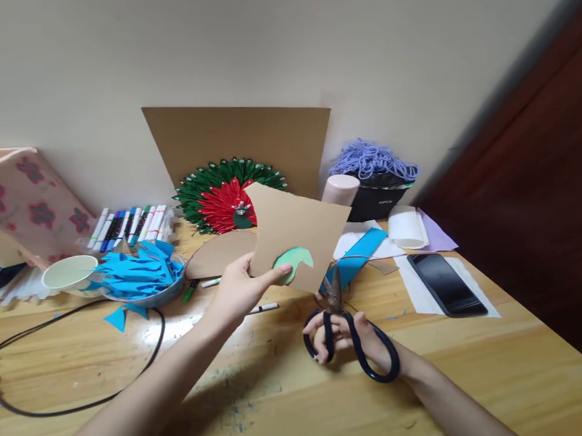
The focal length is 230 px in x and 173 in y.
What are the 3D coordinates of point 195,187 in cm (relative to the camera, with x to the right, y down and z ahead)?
(-19.1, -8.1, 45.5)

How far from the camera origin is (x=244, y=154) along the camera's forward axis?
0.446 m

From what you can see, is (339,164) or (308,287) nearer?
(308,287)

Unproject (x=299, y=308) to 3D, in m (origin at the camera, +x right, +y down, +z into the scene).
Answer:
(0.013, 0.196, 0.367)

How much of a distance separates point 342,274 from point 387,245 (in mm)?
155

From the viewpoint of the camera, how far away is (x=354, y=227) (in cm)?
54.3

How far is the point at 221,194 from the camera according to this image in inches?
18.61

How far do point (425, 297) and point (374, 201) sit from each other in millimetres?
267

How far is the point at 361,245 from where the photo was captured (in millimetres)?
495

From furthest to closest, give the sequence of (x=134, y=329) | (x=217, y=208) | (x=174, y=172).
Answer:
(x=217, y=208) → (x=174, y=172) → (x=134, y=329)

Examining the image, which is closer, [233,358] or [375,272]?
[233,358]

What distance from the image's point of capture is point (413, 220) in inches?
21.54

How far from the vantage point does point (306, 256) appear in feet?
0.960

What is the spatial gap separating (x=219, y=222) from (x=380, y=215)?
0.378 meters

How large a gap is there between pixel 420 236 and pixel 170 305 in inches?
20.37

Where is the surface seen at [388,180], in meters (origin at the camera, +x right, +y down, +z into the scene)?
(0.197, -0.101, 0.472)

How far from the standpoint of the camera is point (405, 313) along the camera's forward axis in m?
0.380

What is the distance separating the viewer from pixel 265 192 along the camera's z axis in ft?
1.023

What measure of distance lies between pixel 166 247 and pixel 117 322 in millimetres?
163

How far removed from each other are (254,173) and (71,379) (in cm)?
48.8

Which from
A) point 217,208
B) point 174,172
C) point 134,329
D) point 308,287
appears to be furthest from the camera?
point 217,208

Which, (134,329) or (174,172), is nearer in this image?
(134,329)

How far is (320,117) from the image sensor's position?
423 mm
